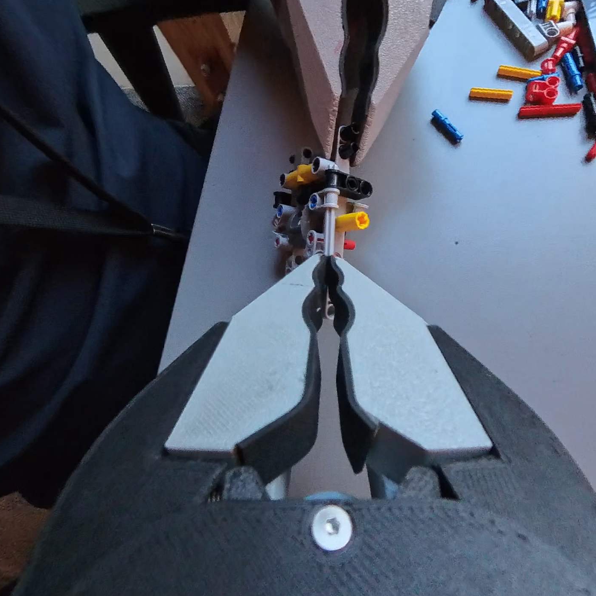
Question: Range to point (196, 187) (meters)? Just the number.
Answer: 0.30

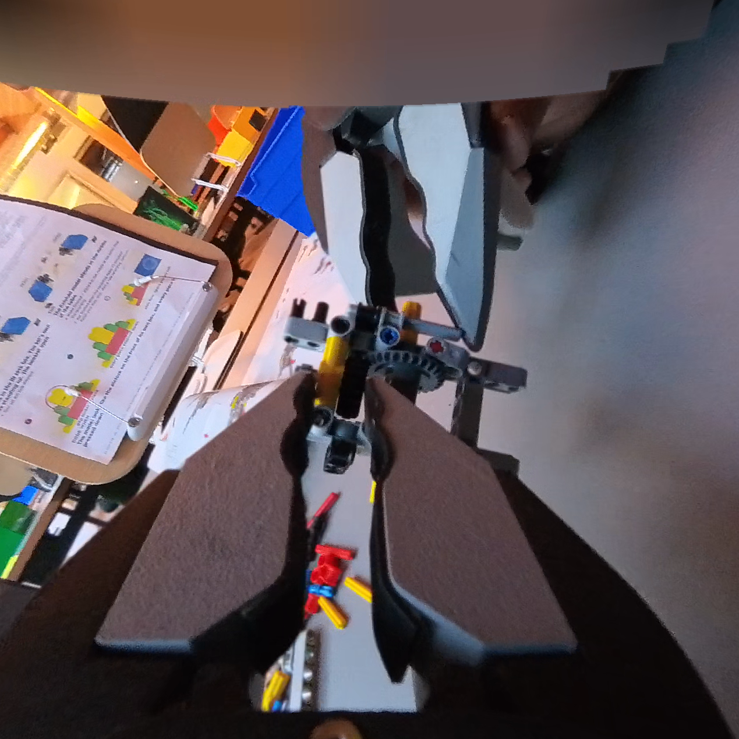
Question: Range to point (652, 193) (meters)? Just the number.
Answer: 0.21

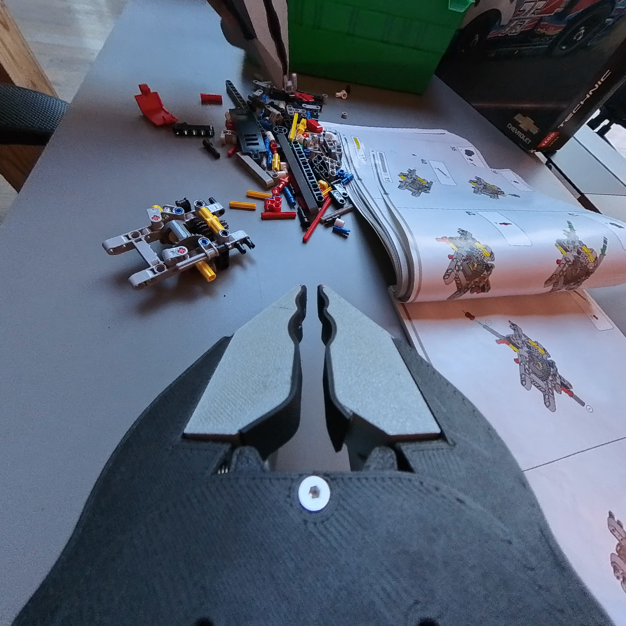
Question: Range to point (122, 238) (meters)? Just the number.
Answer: 0.18

